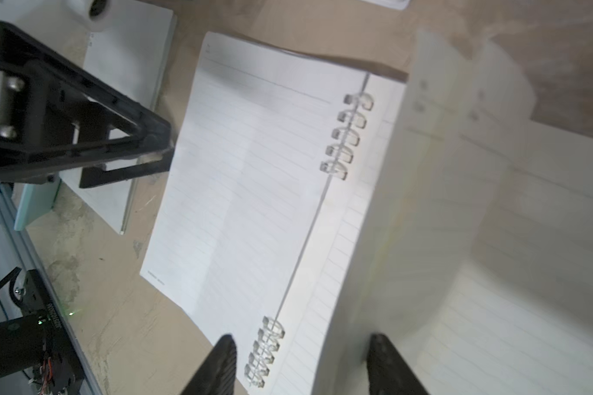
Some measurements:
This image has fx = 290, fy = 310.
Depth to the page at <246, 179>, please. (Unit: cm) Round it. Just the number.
22
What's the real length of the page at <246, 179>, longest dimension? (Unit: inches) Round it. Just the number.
8
